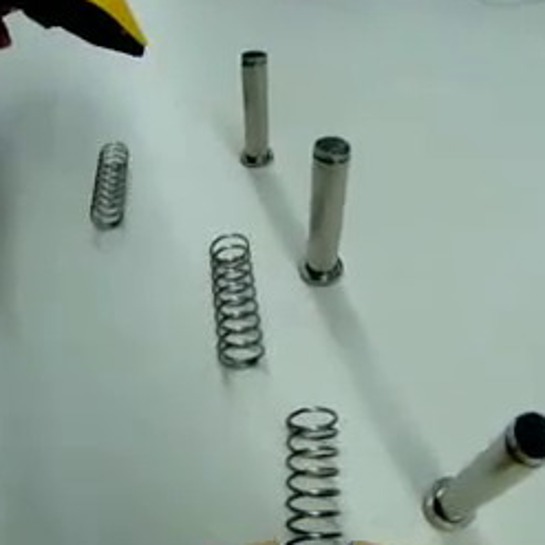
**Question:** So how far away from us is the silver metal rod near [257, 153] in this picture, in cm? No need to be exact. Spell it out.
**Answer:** Twenty-one centimetres.

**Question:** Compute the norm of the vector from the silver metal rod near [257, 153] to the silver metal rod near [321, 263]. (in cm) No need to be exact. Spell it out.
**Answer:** Eight centimetres.

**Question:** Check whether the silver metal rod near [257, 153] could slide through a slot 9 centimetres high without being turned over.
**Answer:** Yep.

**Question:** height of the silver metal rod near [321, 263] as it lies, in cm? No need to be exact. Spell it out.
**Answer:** Six centimetres.

